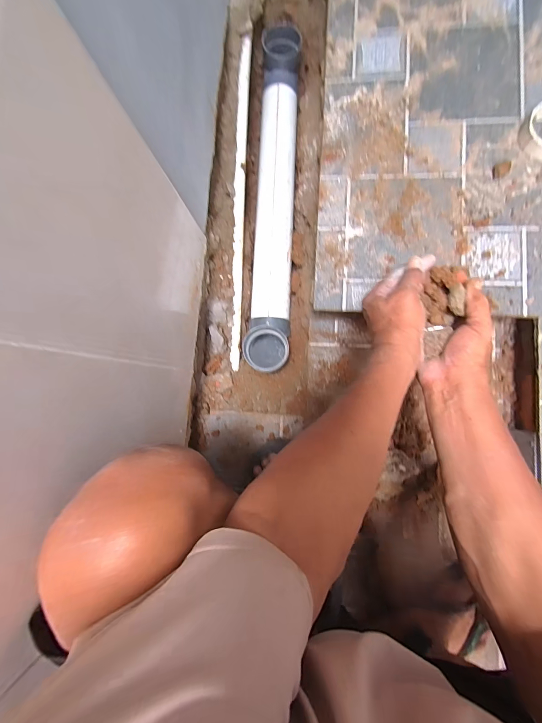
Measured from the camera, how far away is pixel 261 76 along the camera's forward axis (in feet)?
2.700

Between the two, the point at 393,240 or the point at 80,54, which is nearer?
the point at 80,54

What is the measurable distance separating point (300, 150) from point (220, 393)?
23.96 inches

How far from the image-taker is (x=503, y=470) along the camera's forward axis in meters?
0.318

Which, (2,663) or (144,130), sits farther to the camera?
(144,130)

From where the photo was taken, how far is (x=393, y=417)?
1.077ft

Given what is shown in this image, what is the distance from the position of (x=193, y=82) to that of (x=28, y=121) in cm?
39.8

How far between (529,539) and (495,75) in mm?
762

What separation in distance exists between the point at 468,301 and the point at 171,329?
1.303ft

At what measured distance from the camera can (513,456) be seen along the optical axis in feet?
1.061

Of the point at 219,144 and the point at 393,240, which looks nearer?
the point at 393,240

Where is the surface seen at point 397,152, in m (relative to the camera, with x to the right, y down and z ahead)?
(0.232, -0.385, 0.574)

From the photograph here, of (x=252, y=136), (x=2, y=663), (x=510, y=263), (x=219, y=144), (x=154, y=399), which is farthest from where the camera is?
(x=252, y=136)

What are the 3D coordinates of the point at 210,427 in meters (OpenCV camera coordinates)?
(-0.125, 0.137, 0.649)

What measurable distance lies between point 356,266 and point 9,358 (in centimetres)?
51.4

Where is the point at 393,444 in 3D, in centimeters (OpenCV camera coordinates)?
(22.5, 15.2, 57.3)

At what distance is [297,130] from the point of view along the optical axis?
77.6 centimetres

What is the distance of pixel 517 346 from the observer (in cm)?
58.1

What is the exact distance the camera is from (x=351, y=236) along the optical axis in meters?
0.570

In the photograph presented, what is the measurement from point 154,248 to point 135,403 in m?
0.197

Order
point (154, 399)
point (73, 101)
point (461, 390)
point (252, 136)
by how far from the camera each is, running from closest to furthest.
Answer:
1. point (73, 101)
2. point (461, 390)
3. point (154, 399)
4. point (252, 136)

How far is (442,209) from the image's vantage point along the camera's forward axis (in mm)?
556

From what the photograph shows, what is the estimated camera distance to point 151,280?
39.8cm
